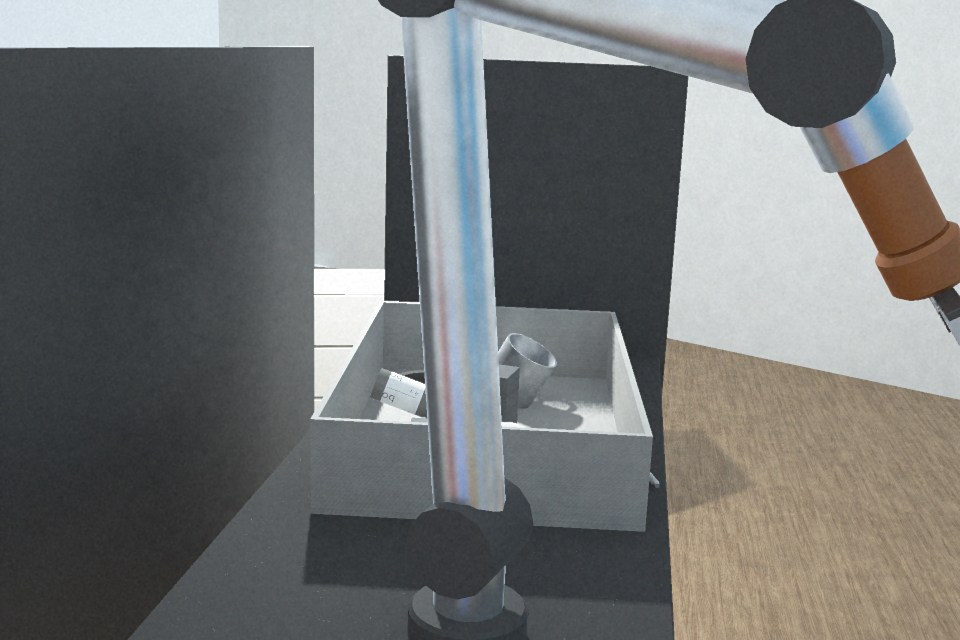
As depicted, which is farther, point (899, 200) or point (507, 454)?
point (507, 454)

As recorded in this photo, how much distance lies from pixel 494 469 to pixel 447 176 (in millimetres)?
269

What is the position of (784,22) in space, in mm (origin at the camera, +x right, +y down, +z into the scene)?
(200, -195, 714)

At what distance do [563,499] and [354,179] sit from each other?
4.88 metres

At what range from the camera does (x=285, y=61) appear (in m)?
1.83

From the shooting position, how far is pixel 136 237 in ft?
4.35

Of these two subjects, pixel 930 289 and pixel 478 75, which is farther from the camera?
pixel 478 75

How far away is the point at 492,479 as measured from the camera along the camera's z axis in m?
0.99

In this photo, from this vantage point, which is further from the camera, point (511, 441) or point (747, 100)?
point (747, 100)

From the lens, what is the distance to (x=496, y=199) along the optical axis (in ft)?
6.51

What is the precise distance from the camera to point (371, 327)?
170.9 cm

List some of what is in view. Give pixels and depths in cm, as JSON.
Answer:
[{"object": "mug", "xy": [528, 369], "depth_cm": 165.1}]

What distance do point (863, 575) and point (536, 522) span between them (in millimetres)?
1805

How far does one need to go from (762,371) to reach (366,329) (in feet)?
10.40

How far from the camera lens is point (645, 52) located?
0.80 metres

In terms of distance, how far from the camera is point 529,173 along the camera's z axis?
1.97 meters

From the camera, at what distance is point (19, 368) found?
1.09 meters

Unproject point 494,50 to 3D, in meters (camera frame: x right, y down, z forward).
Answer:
(0.070, -1.310, 5.289)
